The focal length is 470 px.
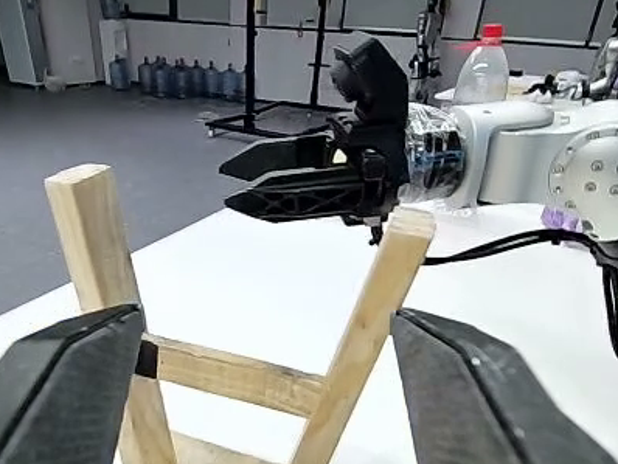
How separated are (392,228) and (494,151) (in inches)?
6.59

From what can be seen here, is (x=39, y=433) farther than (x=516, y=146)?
No

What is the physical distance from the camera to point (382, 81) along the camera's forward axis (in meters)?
0.30

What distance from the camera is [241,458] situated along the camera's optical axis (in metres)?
0.34

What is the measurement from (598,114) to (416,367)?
11.08 inches

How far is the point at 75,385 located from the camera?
6.6cm

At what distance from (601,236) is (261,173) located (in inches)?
8.70

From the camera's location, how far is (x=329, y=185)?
304 mm

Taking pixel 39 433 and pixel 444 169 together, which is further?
pixel 444 169

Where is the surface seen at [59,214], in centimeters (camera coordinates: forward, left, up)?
(18.1, 9.7, 0.7)

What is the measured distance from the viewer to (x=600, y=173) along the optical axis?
287mm

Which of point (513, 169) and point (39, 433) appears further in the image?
point (513, 169)

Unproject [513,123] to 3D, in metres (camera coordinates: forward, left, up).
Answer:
(0.311, -0.125, 0.065)

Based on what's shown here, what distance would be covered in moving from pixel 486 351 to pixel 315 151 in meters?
0.28

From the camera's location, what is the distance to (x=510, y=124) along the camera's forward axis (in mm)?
311

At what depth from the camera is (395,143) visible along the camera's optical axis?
0.31 meters

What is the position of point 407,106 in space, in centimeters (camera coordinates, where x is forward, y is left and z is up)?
(31.3, -6.1, 7.7)

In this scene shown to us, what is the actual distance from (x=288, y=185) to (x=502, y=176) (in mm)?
136

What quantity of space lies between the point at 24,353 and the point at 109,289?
0.420 feet

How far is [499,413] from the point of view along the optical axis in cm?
5.9

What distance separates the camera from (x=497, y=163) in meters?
0.31
